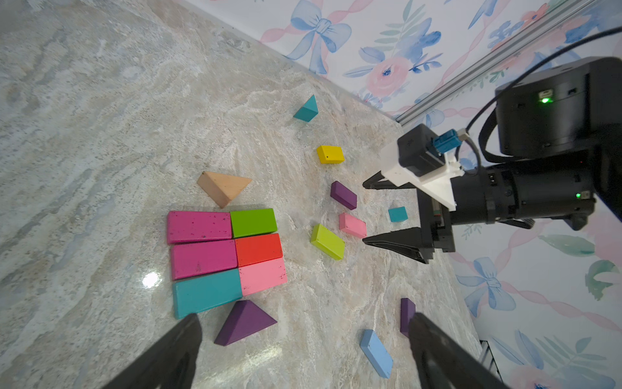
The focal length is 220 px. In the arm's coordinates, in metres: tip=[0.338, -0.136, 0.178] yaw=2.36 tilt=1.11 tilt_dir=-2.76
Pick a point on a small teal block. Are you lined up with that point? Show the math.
Small teal block: at (199, 293)
Spot straight below the gripper: (200, 323)
Offset right in the image: about -0.010 m
Offset up in the image: about 0.023 m
Image right, in the arm's axes = (cos(yaw), sin(yaw)) = (cos(2.36), sin(2.36)) = (-0.710, 0.704)
Image up, in the arm's axes = (-sin(yaw), cos(yaw)) = (-0.704, -0.710)
Move = offset right * image right + offset up * image up = -0.010 * (-0.710, 0.704) + 0.023 * (-0.704, -0.710) = (-0.009, -0.023) m
Target = tip + move = (0.338, -0.136) + (-0.009, -0.023) = (0.329, -0.159) m
Distance to move = sqrt((-0.009)^2 + (-0.023)^2) = 0.025 m
Lined up (within 0.02 m)? 0.025 >= 0.02, so no
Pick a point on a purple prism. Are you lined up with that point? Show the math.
Purple prism: at (247, 320)
Spot straight below the gripper: (200, 323)
Offset right in the image: about 0.035 m
Offset up in the image: about 0.002 m
Image right, in the arm's axes = (cos(yaw), sin(yaw)) = (cos(2.36), sin(2.36)) = (-0.710, 0.704)
Image up, in the arm's axes = (-sin(yaw), cos(yaw)) = (-0.704, -0.710)
Move = offset right * image right + offset up * image up = 0.035 * (-0.710, 0.704) + 0.002 * (-0.704, -0.710) = (-0.026, 0.023) m
Target = tip + move = (0.338, -0.136) + (-0.026, 0.023) = (0.312, -0.113) m
Distance to move = sqrt((-0.026)^2 + 0.023^2) = 0.035 m
Lined up (within 0.02 m)? 0.035 >= 0.02, so no
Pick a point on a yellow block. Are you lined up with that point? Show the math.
Yellow block: at (329, 153)
Spot straight below the gripper: (200, 323)
Offset right in the image: about 0.171 m
Offset up in the image: about 0.268 m
Image right, in the arm's axes = (cos(yaw), sin(yaw)) = (cos(2.36), sin(2.36)) = (-0.710, 0.704)
Image up, in the arm's axes = (-sin(yaw), cos(yaw)) = (-0.704, -0.710)
Move = offset right * image right + offset up * image up = 0.171 * (-0.710, 0.704) + 0.268 * (-0.704, -0.710) = (-0.310, -0.070) m
Target = tip + move = (0.338, -0.136) + (-0.310, -0.070) = (0.028, -0.206) m
Distance to move = sqrt((-0.310)^2 + (-0.070)^2) = 0.318 m
Lined up (within 0.02 m)? 0.318 >= 0.02, so no
